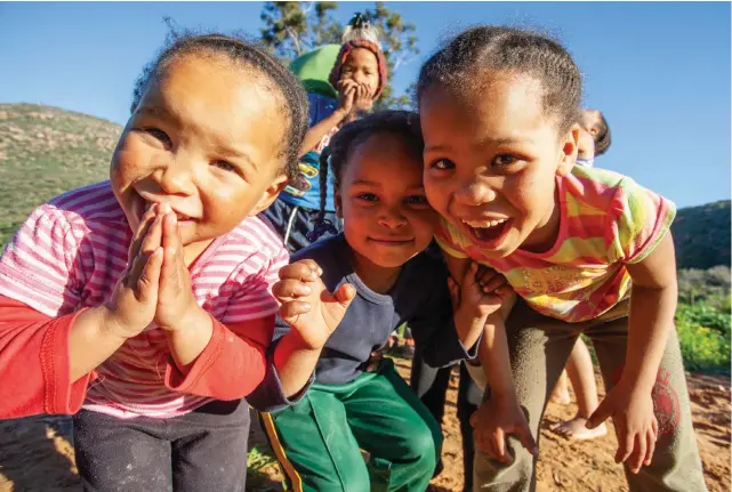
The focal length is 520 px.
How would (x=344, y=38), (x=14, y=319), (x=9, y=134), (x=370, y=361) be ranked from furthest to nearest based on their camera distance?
(x=9, y=134), (x=344, y=38), (x=370, y=361), (x=14, y=319)

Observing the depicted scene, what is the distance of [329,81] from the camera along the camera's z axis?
3568 millimetres

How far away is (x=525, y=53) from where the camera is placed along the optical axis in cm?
168

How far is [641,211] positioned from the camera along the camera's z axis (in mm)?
1773

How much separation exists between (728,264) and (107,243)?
30.9 metres

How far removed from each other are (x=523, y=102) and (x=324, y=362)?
1.20m

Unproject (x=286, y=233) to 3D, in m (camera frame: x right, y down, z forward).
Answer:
(-0.48, -0.08, 3.17)

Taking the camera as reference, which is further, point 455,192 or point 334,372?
point 334,372

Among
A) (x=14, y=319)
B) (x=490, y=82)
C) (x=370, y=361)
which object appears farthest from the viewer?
(x=370, y=361)

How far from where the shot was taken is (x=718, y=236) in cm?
2906

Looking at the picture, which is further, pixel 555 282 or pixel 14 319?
pixel 555 282

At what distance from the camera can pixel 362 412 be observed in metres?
2.11

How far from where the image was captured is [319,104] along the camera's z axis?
11.2 ft

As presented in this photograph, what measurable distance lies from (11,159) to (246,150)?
11.3 meters

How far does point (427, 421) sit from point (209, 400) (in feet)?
2.89

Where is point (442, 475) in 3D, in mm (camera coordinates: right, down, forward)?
(424, 1272, 2902)

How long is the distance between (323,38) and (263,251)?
17.8 meters

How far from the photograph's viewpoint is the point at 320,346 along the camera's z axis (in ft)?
5.19

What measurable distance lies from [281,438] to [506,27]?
168cm

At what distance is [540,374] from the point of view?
7.66 feet

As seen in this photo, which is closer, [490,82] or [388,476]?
[490,82]

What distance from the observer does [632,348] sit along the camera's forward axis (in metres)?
1.99

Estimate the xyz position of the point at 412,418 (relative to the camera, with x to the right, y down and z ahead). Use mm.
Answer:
(187, 689, 2092)
